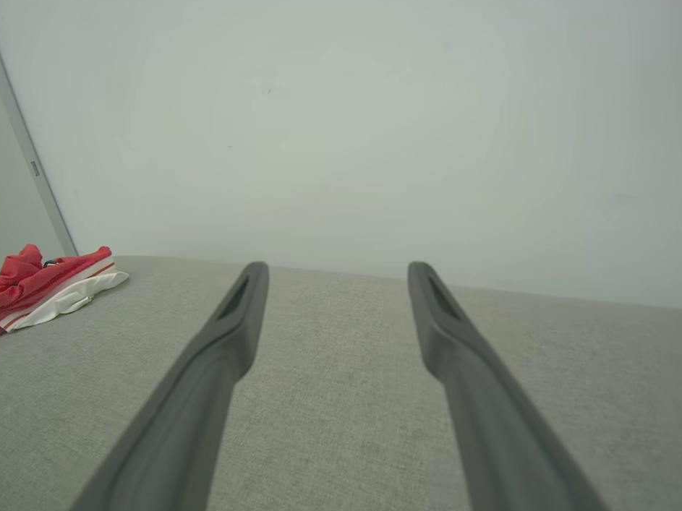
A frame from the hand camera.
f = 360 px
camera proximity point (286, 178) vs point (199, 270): Point (199, 270)
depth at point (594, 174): 19.6 inches
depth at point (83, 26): 27.0 inches
